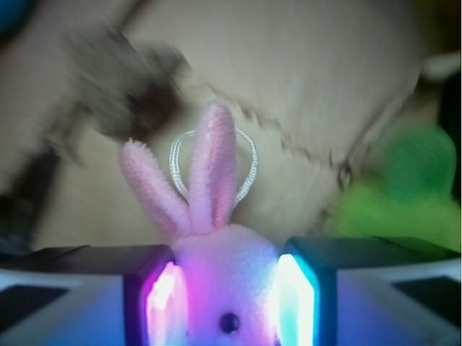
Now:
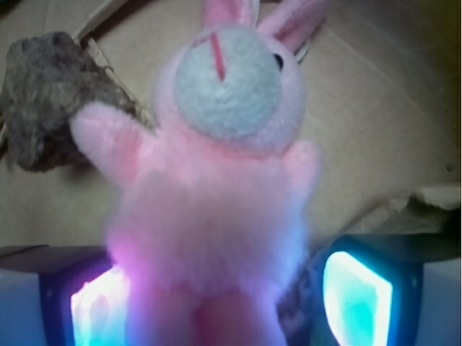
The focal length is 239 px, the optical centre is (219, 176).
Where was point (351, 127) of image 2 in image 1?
[339, 53]
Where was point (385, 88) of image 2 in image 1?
[354, 20]
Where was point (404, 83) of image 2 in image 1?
[366, 14]
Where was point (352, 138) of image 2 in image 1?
[343, 61]
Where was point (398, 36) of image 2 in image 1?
out of view
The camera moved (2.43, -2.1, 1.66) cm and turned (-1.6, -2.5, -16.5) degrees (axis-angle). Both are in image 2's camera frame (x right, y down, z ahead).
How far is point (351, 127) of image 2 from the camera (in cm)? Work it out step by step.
In image 1: (339, 53)
Lens distortion: too large to triangulate
Depth by eye ≈ 7.4 cm
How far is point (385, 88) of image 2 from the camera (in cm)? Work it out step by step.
In image 1: (354, 20)
Lens distortion: too large to triangulate
Depth by eye ≈ 7.3 cm
